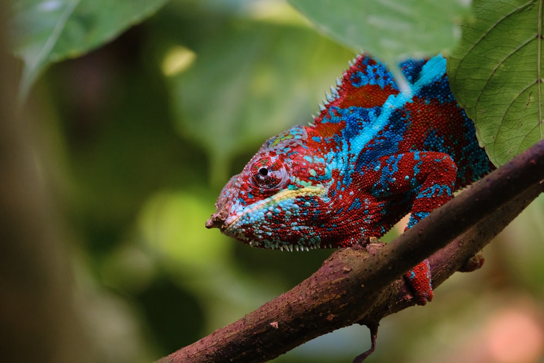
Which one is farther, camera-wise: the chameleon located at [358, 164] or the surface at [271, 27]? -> surface at [271, 27]
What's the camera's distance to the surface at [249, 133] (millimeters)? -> 386
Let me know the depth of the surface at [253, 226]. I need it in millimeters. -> 285
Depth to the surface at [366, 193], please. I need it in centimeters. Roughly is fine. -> 29
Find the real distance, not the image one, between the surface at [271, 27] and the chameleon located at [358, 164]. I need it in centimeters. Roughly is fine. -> 14
